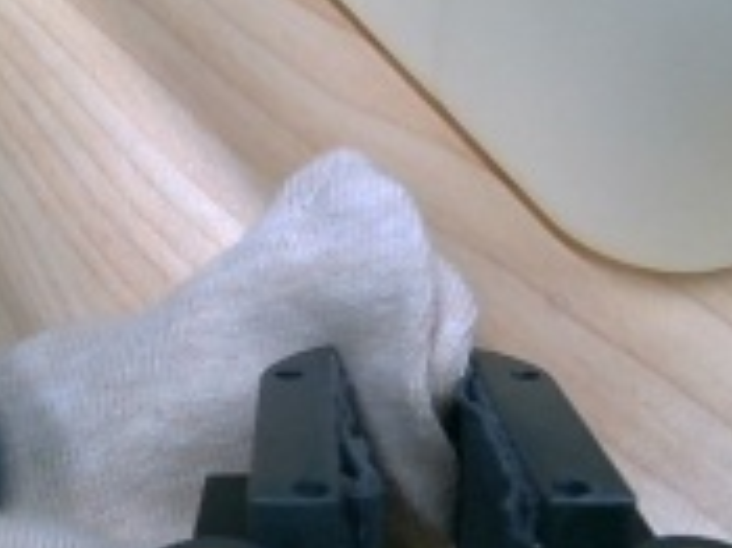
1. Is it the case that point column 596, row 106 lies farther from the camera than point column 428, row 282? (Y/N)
Y
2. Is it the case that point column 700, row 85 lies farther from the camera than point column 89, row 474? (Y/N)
Y
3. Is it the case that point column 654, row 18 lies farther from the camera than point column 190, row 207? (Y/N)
N
